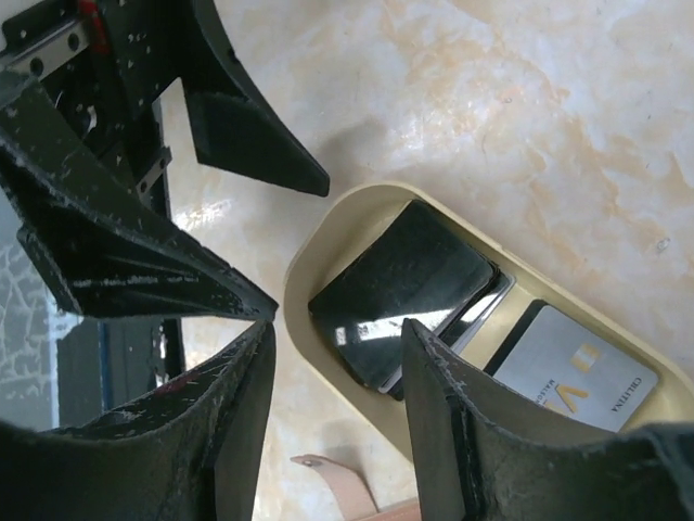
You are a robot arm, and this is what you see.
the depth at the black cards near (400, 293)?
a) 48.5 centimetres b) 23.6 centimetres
b
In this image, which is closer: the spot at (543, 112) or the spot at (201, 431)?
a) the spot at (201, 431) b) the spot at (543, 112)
a
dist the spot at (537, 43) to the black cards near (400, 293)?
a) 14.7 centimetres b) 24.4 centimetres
a
